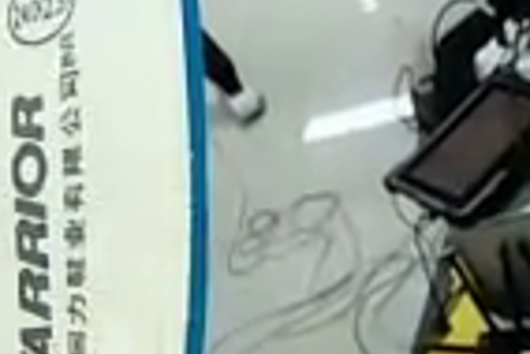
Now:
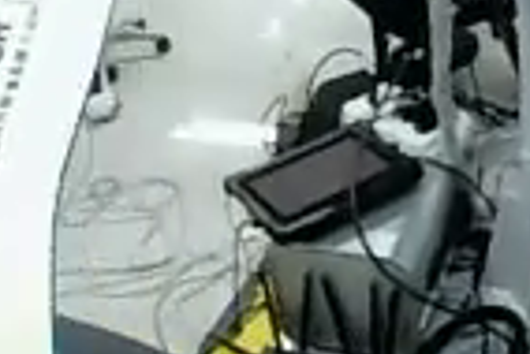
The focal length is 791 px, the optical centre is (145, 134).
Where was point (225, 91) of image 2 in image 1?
[347, 79]
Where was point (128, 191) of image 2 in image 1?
[286, 218]
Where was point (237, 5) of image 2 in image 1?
out of view
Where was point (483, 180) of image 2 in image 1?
out of view
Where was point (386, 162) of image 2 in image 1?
out of view
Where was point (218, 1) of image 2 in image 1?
out of view
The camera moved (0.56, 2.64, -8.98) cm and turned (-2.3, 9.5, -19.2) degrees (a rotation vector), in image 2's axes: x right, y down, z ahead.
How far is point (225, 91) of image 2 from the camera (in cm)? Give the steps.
In image 1: (347, 79)
Lens distortion: small
Without the rotation = (347, 79) rotated by (2.3, -9.5, 19.2) degrees = (226, 96)
Shift in y = 96 - 91 = 5 px, too small to triangulate
Depth ≈ 230.7 cm
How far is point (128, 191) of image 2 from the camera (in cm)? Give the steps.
In image 1: (286, 218)
Lens distortion: small
Without the rotation = (286, 218) rotated by (2.3, -9.5, 19.2) degrees = (126, 205)
Shift in y = 205 - 191 = 14 px
Pixels from centre = 205 - 134 = 71 px
Depth = (focal length * move down - pixels from centre * move ahead) / shift = (791 * 2.64 - 71 * (-8.98)) / 14 = (2088.24 - (-637.58)) / 14 = 2725.82 / 14 = 194.7 cm
